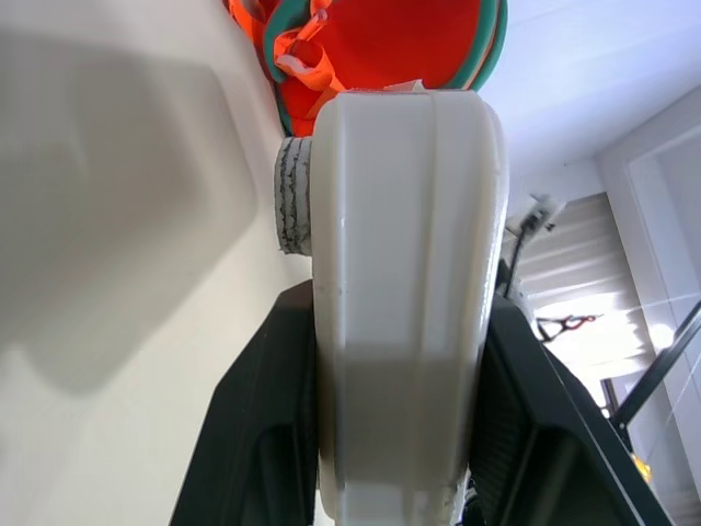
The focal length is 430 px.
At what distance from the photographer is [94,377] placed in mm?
109

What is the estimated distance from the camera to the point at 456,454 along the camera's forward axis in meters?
0.07

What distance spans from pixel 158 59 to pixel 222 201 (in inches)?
2.38

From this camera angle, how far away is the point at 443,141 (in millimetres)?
63

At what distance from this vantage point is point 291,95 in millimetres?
341

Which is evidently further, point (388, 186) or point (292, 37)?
point (292, 37)

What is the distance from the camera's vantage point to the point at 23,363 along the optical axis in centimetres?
9.4

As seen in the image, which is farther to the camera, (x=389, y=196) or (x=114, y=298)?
(x=114, y=298)

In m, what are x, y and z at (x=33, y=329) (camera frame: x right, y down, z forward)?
(-0.072, 0.015, 0.097)

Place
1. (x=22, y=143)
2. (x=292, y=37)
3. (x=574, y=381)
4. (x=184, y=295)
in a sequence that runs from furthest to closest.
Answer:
(x=292, y=37) → (x=184, y=295) → (x=22, y=143) → (x=574, y=381)

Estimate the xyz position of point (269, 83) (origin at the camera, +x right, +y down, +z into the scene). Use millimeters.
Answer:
(-61, -138, 327)

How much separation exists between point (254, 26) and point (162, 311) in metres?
0.25

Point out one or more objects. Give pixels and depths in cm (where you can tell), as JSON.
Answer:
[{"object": "box", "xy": [406, 274], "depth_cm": 6.4}, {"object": "backpack", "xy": [383, 43]}]

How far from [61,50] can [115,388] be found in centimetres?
9.7

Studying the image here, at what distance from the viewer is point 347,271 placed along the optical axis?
6.4cm

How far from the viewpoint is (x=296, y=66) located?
1.061ft

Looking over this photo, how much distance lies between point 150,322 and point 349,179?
96 millimetres

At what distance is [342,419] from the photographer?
0.07m
